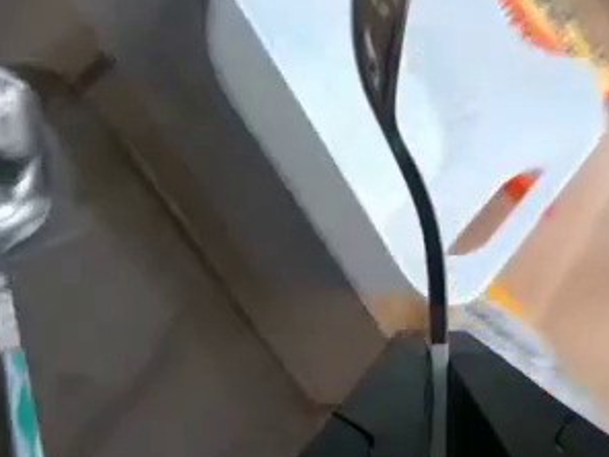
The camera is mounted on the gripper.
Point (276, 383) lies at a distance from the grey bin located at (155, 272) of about 0.060 m.
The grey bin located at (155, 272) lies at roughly 0.225 m from the camera.
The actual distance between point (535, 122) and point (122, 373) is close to 0.184 m.
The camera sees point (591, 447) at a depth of 0.064 m.
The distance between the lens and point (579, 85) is 0.256 m.
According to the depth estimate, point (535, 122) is 0.267 m from the camera.
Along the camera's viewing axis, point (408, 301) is 0.186 m out.
